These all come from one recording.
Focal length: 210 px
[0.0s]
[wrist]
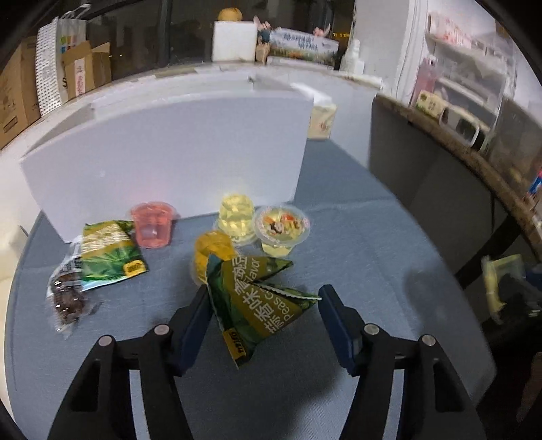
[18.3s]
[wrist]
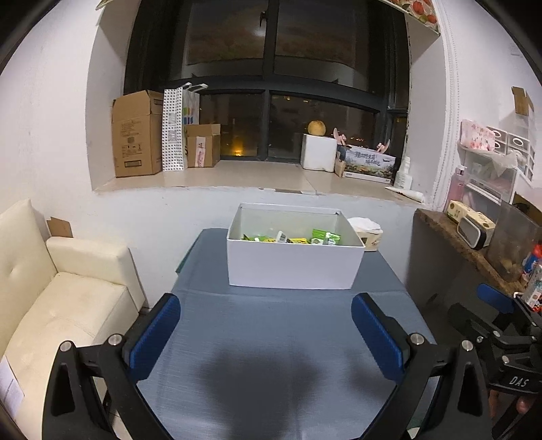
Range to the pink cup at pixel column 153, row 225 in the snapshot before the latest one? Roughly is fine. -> Looks like 17 cm.
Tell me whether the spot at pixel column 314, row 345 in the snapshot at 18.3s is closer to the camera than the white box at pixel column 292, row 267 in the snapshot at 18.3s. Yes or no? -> yes
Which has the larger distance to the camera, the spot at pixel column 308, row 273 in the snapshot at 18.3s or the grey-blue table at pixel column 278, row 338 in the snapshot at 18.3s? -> The farther one is the spot at pixel column 308, row 273 in the snapshot at 18.3s.
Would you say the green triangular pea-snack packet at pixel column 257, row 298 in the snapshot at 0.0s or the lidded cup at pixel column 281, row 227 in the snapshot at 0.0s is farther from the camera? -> The lidded cup sits farther back.
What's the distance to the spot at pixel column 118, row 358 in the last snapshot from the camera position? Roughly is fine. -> 5 cm, roughly.
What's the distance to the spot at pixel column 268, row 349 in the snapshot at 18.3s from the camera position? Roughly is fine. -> That's 32 cm.
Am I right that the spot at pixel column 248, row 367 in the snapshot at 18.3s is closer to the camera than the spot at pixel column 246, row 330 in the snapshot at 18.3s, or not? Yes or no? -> yes
